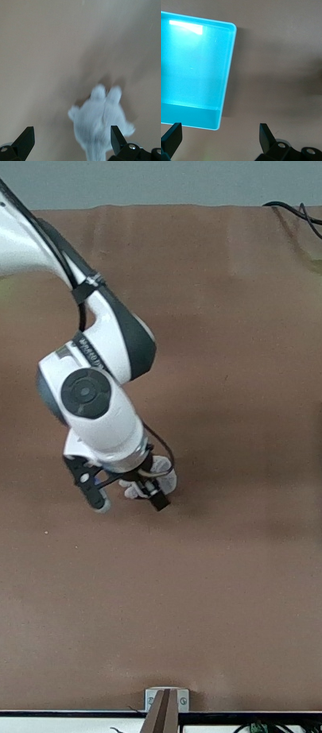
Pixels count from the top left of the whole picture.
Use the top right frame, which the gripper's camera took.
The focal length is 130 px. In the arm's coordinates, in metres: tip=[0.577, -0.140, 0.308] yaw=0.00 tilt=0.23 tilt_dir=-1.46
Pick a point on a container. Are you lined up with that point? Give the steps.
Container: pixel (184, 66)
Going straight down, the gripper lands at: (223, 71)
Offset right in the picture ≈ -0.135 m
Offset up in the picture ≈ 0.021 m
Picture right, in the arm's axes = (cos(yaw), sin(yaw)) = (cos(0.00), sin(0.00)) = (1.000, 0.000)
Picture up, in the arm's axes = (-sin(yaw), cos(yaw)) = (0.000, 1.000)
Move = offset right × picture right + offset up × picture up = -0.135 × (1.000, 0.000) + 0.021 × (0.000, 1.000) = (-0.135, 0.021) m
Goal = tip + move = (0.577, -0.140) + (-0.135, 0.021) = (0.442, -0.119) m
Distance to move = √((-0.135)² + 0.021²) = 0.137 m
Lined up (within 0.02 m)? 0.137 ≥ 0.02, so no
